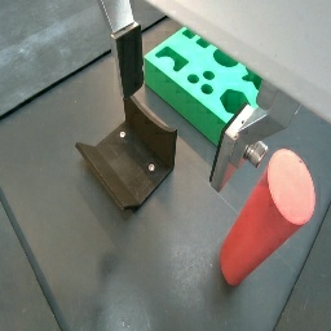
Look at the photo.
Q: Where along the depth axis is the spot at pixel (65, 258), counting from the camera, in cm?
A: about 27.7 cm
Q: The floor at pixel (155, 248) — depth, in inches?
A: about 11.2 in
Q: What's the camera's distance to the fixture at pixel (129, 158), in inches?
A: about 13.6 in
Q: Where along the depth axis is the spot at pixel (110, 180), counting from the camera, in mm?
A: about 300 mm
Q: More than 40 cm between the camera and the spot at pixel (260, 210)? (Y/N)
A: N
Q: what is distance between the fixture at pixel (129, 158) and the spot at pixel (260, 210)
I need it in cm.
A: about 22.6 cm
